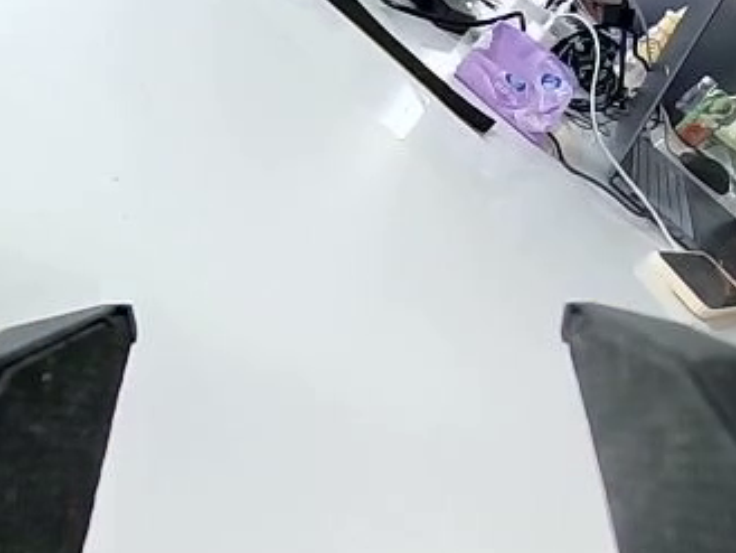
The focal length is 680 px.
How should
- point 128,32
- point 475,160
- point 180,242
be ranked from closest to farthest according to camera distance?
point 180,242 → point 128,32 → point 475,160

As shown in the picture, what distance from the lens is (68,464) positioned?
0.269 ft

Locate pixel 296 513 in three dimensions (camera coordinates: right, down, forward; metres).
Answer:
(-0.024, 0.079, 0.225)

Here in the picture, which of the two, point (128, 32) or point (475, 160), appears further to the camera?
point (475, 160)

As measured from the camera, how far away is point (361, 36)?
59.2cm

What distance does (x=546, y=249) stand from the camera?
0.506m

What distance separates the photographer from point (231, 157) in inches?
13.70

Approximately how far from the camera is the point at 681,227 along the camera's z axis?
2.515 ft

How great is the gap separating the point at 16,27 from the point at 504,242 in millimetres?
311

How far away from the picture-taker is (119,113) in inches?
12.62

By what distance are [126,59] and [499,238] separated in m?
0.261

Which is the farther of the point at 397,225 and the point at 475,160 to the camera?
the point at 475,160

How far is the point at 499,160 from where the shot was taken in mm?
585

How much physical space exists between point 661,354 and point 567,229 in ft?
1.656

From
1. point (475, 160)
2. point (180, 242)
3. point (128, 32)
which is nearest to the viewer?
point (180, 242)

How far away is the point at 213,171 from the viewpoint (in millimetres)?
331

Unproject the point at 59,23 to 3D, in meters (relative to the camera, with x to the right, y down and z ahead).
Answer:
(-0.153, -0.126, 0.341)

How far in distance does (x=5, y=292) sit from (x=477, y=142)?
436 mm

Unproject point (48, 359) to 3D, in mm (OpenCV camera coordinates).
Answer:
(-36, 9, 77)

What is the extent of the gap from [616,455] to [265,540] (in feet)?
0.505

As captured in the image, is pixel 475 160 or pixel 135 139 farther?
pixel 475 160

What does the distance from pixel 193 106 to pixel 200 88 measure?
0.068ft

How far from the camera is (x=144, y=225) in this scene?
278 millimetres
